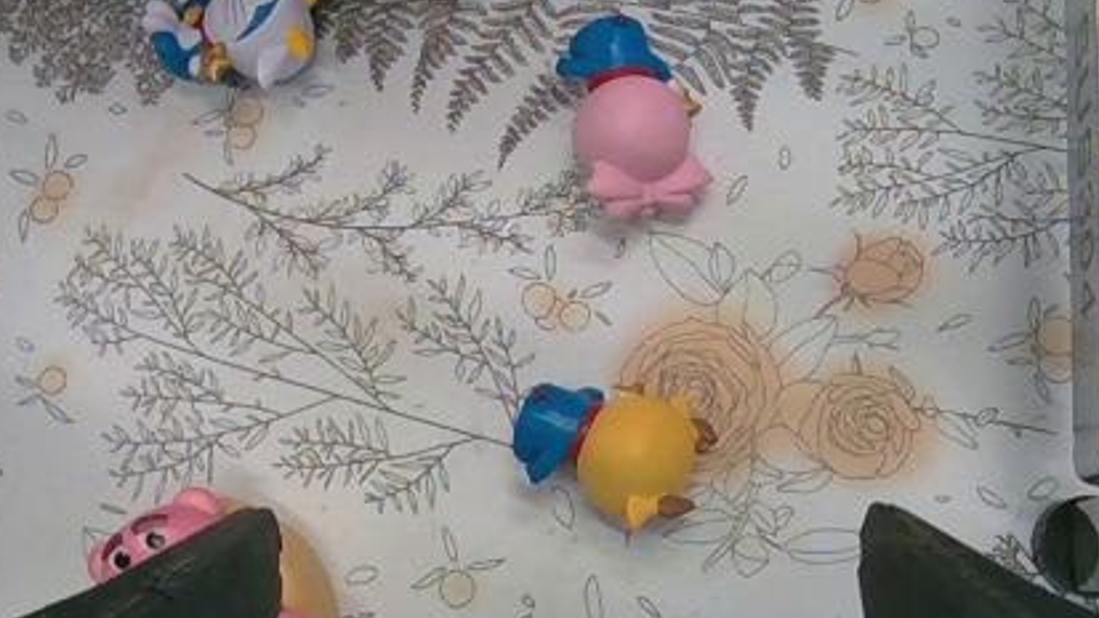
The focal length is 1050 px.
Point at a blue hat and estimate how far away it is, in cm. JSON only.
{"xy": [616, 41], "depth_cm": 26.3}
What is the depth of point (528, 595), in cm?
26.1
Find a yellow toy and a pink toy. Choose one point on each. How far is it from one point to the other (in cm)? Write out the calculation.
Yellow toy: at (634, 446), depth ≈ 23.7 cm
Pink toy: at (634, 118), depth ≈ 25.4 cm
Difference in the image plane ≈ 7.9 cm
Depth difference = 25.4 - 23.7 = 1.7 cm
Distance = sqrt(difference in the image plane^2 + depth difference^2) = sqrt(7.9^2 + 1.7^2) = 8.1 cm
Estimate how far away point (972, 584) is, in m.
0.109
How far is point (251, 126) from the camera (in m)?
0.298
